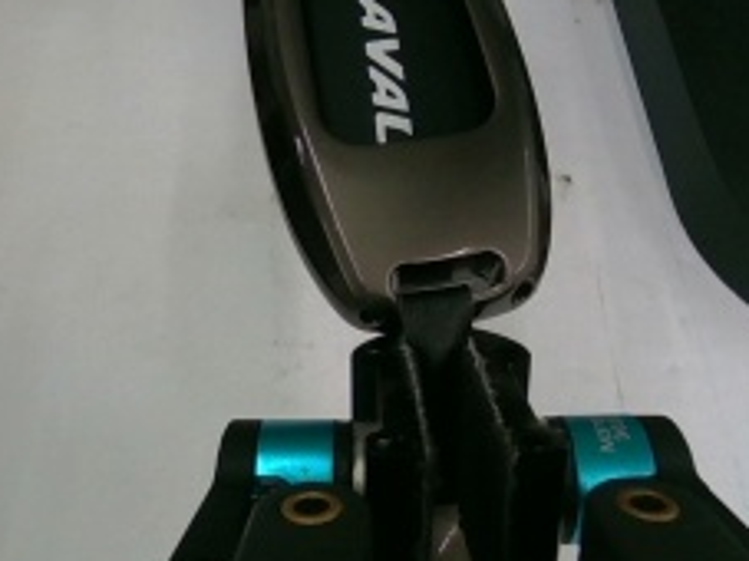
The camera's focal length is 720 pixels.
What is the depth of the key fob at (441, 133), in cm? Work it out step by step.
Real size ~ 3.5 cm
Edge pixels: (268, 156), (536, 122)
Size in the image = sqrt((536 - 268)**2 + (156 - 122)**2) = 270 px
Distance from the camera = focal length * real size / size in the image = 720 * 3.5 / 270 = 9.3 cm
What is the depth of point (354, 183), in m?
0.09
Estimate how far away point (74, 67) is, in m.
0.29
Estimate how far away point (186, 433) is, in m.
0.23
